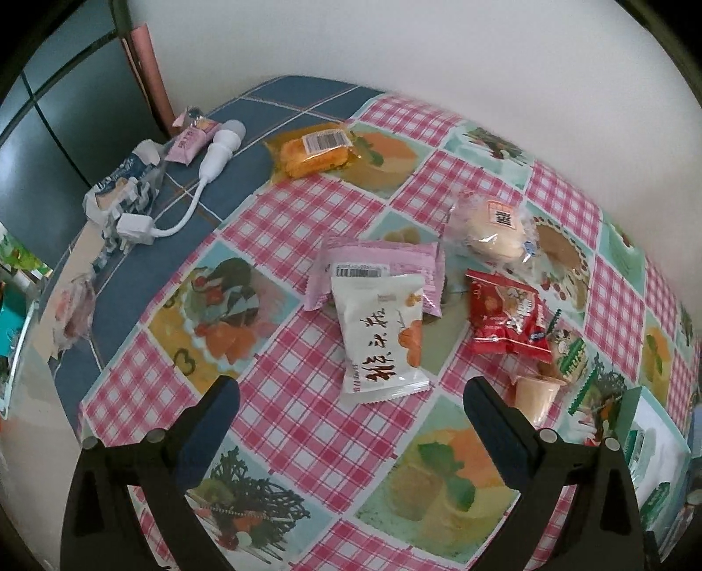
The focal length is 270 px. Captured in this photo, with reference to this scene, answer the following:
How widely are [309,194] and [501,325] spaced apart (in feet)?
0.71

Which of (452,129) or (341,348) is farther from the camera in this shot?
(452,129)

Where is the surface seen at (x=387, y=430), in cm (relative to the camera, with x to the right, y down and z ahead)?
(2.6, 9.0, 17.3)

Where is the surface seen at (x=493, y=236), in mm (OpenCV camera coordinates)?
(116, -52, 191)

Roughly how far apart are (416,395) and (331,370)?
0.06m

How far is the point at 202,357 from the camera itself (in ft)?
0.64

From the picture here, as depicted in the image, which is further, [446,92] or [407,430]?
[446,92]

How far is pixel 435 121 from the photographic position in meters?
0.29

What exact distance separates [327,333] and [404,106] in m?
0.34

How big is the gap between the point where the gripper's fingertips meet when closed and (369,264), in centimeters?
8.2

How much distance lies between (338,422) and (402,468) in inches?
2.28

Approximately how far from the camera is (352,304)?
17.9cm

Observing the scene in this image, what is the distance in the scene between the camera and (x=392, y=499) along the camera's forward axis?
0.15 m

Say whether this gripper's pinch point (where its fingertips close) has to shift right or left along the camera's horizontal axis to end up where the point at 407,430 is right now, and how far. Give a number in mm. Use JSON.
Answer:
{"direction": "right", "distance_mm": 41}

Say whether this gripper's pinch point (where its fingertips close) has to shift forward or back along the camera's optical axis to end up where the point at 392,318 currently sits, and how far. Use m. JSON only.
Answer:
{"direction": "forward", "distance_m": 0.043}

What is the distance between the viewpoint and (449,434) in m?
0.17

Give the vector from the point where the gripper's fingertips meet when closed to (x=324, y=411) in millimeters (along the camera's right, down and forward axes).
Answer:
(-18, 43, 49)

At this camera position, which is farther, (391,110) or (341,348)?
(391,110)

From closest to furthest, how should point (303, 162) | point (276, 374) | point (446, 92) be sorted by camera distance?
1. point (276, 374)
2. point (303, 162)
3. point (446, 92)

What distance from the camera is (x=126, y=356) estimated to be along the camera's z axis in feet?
0.63

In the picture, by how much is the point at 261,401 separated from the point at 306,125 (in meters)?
0.35

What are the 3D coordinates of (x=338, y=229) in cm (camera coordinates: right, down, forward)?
(-1.0, -6.6, 24.2)

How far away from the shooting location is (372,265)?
18.4 cm

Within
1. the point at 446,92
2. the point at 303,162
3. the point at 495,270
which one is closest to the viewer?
the point at 495,270

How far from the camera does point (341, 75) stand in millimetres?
389

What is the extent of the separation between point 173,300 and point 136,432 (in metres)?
0.13

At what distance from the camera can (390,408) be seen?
180mm
